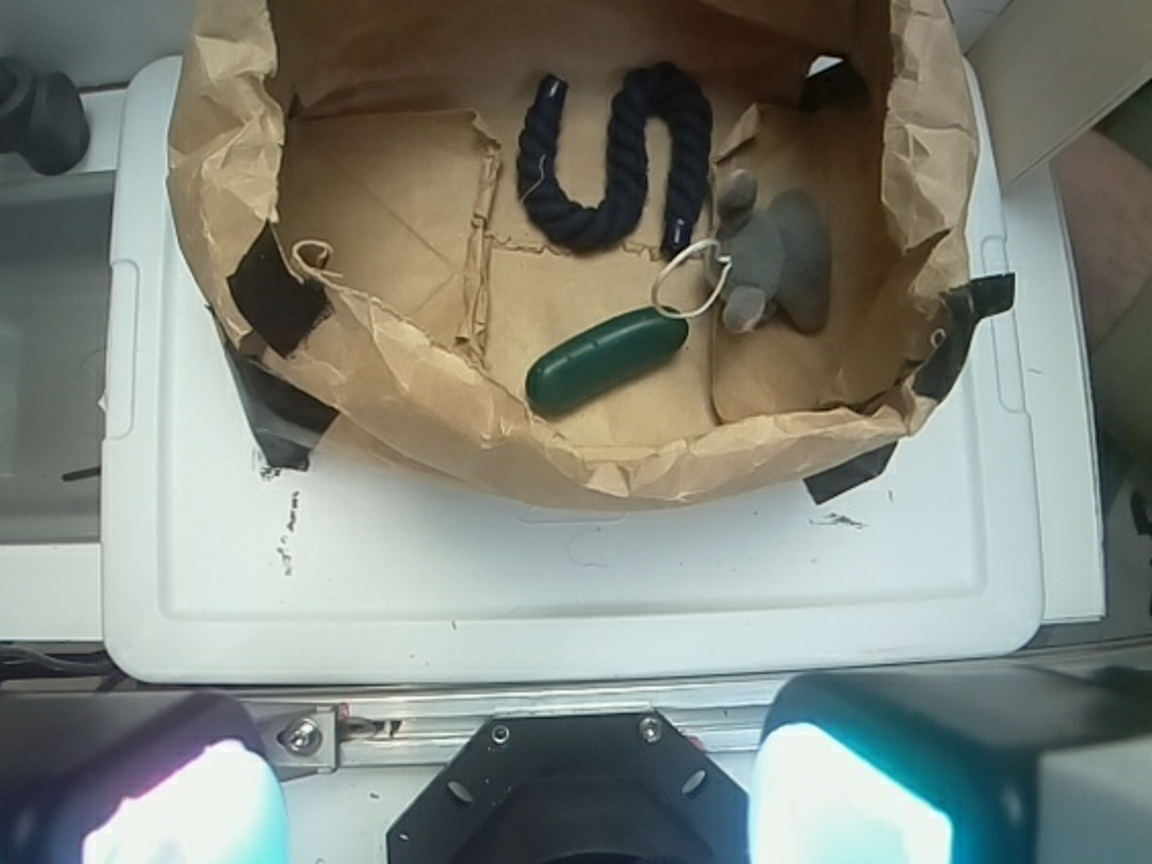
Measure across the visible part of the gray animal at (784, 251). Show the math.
True span ≈ 4.6 cm
Opposite edges: (720, 250), (830, 253)
Apparent span = √((830 − 720)² + (253 − 250)²) = 110 px
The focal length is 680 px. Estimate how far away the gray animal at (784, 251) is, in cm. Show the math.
Depth = focal length × true span ÷ apparent span = 680 × 4.6 ÷ 110 = 28.4 cm
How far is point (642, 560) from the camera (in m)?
0.286
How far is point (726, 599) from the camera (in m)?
0.284
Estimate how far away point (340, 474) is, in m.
0.294
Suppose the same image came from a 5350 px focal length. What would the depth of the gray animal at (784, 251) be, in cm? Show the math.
Depth = focal length × true span ÷ apparent span = 5350 × 4.6 ÷ 110 = 223.7 cm
